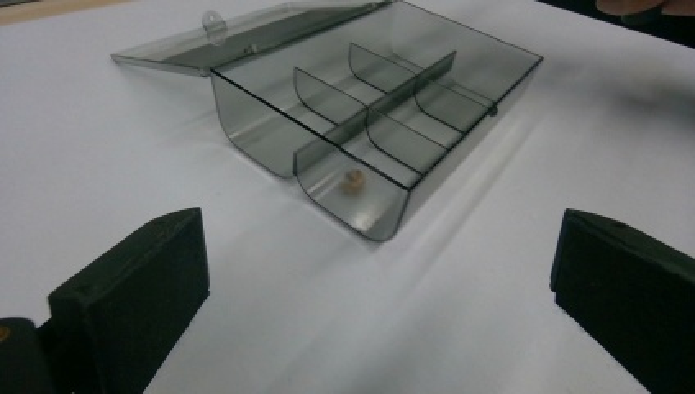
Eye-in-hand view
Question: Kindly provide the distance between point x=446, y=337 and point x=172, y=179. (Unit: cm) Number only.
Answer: 15.7

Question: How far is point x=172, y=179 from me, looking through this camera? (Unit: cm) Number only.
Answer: 19.0

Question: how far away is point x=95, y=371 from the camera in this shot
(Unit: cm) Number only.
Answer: 5.2

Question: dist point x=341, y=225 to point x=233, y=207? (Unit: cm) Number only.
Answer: 5.6

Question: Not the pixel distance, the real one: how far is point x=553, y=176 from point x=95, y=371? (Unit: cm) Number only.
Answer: 25.0

